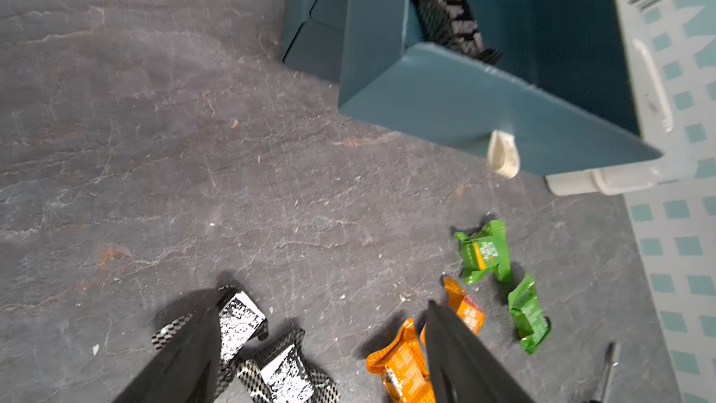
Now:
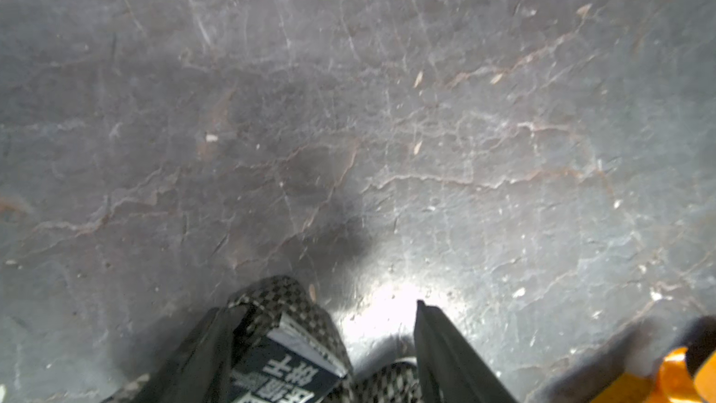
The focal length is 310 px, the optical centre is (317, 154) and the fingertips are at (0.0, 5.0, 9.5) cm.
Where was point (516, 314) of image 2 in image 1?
[342, 307]
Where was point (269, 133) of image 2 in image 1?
[236, 223]
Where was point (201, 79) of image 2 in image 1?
[210, 200]
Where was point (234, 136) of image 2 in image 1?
[221, 224]
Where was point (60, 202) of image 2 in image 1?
[144, 251]
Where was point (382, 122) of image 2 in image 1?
[282, 219]
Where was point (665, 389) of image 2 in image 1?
[405, 339]
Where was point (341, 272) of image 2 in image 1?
[264, 285]
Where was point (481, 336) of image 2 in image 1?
[327, 318]
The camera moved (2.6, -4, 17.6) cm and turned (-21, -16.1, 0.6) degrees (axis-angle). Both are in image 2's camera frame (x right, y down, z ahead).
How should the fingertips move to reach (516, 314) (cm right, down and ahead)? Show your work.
Match in image 1: (342, 307)
Lens distortion: small
With the camera's turn undone = (342, 307) rotated by (21, 16.1, -0.6) degrees = (429, 186)
Parallax in y = 186 - 314 = -128 px
Pixels from centre = 186 - 154 = 32 px
Depth = (focal length * move down - pixels from centre * move ahead) / parallax = (310 * (-4) - 32 * 17.6) / (-128) = (-1240 - 563.2) / (-128) = -1803.2 / (-128) = 14.1 cm
Right of the camera: about 9.0 cm
Down from the camera: about 6.8 cm
From the fingertips = (right, down, depth) - fingertips = (9.0, 6.8, 14.1) - (0.0, 5.0, 9.5) = (9.0, 1.8, 4.6) cm
Is that point where the fingertips would close? no
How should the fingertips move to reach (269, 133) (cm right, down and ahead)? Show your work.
Match in image 1: (236, 223)
Lens distortion: small
With the camera's turn undone = (236, 223) rotated by (21, 16.1, -0.6) degrees = (326, 107)
Parallax in x = 326 - 269 = 57 px
Pixels from centre = 326 - 317 = 9 px
Depth = (focal length * move right - pixels from centre * move ahead) / parallax = (310 * 2.6 - 9 * 17.6) / 57 = (806 - 158.4) / 57 = 647.6 / 57 = 11.4 cm
Right of the camera = (x - centre x) * depth / focal length = (269 - 317) * 11.4 / 310 = -1.8 cm
Down from the camera = (y - centre y) * depth / focal length = (133 - 154) * 11.4 / 310 = -0.8 cm
From the fingertips = (right, down, depth) - fingertips = (-1.8, -0.8, 11.4) - (0.0, 5.0, 9.5) = (-1.8, -5.8, 1.9) cm
Is that point where the fingertips would close? no
